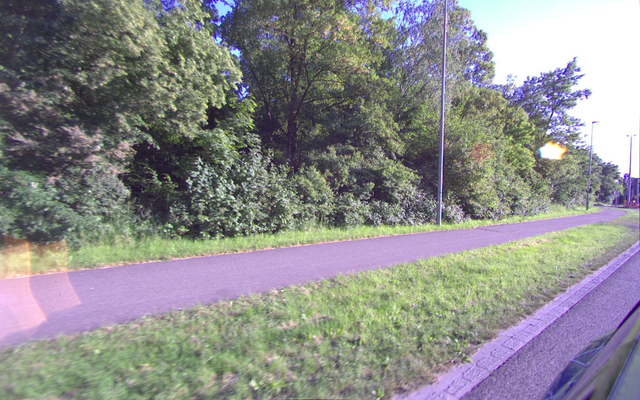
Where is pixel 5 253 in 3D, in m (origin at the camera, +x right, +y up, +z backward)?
(-5.94, -1.05, -6.34)

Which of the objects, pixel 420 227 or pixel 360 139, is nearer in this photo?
pixel 420 227

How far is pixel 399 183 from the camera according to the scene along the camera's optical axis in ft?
43.2

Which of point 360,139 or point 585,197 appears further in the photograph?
point 585,197

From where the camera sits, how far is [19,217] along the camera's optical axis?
22.7 ft

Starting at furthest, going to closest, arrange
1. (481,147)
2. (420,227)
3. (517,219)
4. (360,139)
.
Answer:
(517,219), (481,147), (360,139), (420,227)

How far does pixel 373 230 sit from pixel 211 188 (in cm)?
561

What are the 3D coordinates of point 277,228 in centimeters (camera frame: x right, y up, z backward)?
(-118, -96, -1016)

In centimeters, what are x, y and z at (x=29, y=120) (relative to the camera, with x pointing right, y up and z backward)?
(-614, 157, -711)

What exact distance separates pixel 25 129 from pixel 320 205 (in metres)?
7.78

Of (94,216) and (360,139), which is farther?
(360,139)

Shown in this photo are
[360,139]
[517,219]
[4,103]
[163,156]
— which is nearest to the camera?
[4,103]

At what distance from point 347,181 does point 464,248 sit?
182 inches

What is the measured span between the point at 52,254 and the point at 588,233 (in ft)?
60.6

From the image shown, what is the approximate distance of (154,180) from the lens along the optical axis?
37.4 ft

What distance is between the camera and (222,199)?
9.12 metres

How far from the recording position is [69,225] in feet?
21.7

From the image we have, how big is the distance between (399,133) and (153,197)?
10847 mm

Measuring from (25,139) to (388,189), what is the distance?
11133 millimetres

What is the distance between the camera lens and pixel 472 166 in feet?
50.8

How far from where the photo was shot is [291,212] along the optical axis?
9688 millimetres

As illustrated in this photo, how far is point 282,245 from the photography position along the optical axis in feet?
28.0

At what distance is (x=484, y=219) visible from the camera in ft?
59.2
